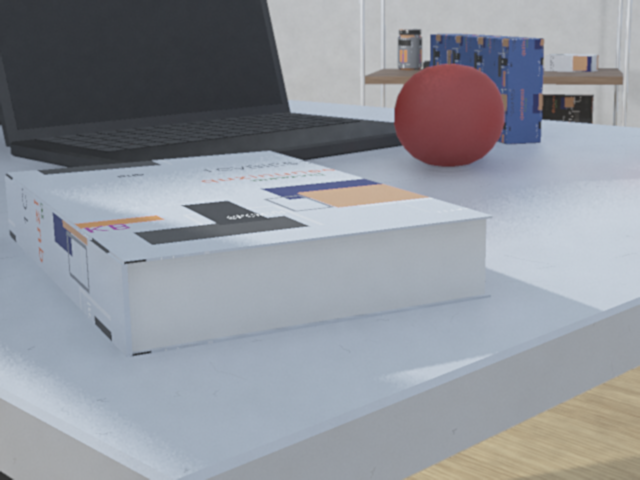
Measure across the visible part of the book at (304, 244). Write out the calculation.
Physical size ≈ 20.0 cm
Edges: (40, 266), (485, 230)
Size in the image = √((485 − 40)² + (266 − 230)²) = 446 px
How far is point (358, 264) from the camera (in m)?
0.385
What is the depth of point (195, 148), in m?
0.774
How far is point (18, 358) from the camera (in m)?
0.350
